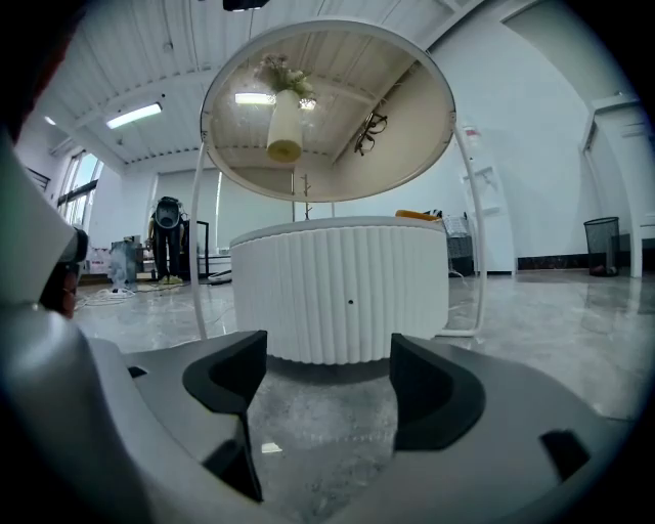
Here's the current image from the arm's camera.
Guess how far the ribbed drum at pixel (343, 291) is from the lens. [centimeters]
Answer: 13.6
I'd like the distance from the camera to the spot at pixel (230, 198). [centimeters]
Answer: 305.5
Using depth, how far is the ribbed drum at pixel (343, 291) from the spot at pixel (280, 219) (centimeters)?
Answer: 355.0
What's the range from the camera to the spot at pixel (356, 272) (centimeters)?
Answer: 13.7
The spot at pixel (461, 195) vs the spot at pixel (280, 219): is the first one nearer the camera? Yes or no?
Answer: Yes
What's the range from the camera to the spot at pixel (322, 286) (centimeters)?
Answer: 13.8
